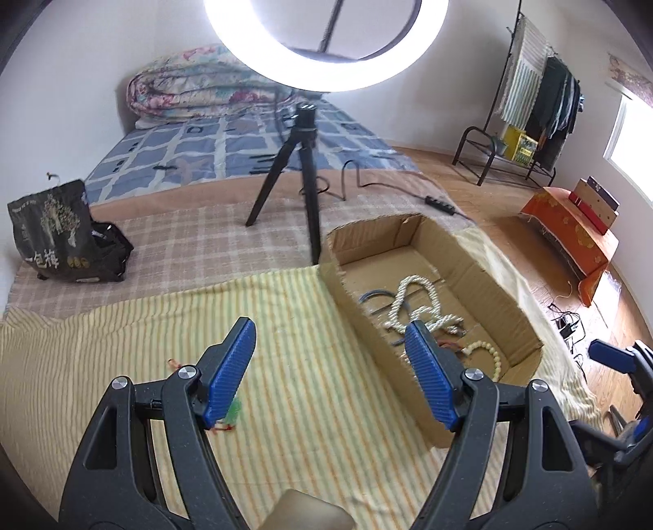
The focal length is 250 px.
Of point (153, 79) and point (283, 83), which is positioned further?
point (153, 79)

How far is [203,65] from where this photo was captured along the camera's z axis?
64.2 cm

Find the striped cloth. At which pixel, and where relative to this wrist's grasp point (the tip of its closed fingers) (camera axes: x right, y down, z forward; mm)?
(123,326), offset (-234, 45, 78)

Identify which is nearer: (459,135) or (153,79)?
(153,79)

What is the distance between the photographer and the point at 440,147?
6.121 ft

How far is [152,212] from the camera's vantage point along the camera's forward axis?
1.165 ft

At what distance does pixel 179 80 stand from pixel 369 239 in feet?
3.126

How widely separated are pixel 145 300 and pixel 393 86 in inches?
71.61

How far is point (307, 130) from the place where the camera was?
0.256m

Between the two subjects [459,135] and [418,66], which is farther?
[459,135]

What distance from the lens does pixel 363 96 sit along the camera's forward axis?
55.89 inches

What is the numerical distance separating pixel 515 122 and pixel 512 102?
20.4 centimetres

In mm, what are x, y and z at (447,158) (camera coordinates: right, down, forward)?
(1013, -837, 1843)

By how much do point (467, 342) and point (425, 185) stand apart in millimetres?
423

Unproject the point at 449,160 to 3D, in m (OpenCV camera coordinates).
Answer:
(1.020, -0.818, 1.829)

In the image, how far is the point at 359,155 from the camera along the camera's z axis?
0.665 meters

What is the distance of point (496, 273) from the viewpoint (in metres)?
0.365

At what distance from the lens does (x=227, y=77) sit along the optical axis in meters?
0.731
